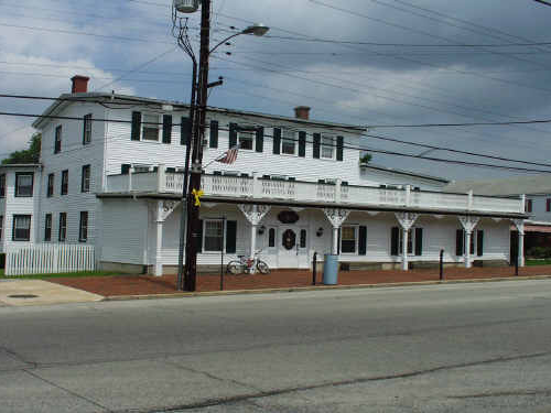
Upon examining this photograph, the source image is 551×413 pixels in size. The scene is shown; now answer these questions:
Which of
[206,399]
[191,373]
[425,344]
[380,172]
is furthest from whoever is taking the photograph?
[380,172]

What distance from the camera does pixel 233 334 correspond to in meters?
11.9

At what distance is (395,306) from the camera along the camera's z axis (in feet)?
56.2

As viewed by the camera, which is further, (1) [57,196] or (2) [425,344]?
(1) [57,196]

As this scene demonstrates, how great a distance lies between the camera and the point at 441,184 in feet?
146

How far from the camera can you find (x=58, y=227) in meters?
35.0

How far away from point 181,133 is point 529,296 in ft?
61.9

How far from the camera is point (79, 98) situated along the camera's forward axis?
32894mm

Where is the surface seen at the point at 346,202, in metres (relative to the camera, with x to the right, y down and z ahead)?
(3.53, -0.22, 32.23)

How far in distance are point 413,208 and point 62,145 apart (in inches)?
766

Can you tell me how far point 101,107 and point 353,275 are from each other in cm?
1478

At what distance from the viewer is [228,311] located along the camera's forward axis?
52.3 feet

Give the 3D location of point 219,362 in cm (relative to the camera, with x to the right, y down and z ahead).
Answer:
(-79, 222, 917)

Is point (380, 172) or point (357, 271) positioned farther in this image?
point (380, 172)

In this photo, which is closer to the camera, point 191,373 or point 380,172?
point 191,373

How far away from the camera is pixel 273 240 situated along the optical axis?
31478mm

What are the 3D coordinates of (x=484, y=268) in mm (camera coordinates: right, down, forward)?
(11816, 3494, 36930)

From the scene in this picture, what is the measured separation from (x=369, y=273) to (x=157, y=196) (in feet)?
36.2

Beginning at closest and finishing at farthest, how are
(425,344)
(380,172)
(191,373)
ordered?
(191,373), (425,344), (380,172)

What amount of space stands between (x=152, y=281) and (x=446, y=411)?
60.5 ft

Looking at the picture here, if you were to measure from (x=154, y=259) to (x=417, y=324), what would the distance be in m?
16.0

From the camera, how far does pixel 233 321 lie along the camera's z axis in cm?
1382

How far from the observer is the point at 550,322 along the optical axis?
1437 centimetres
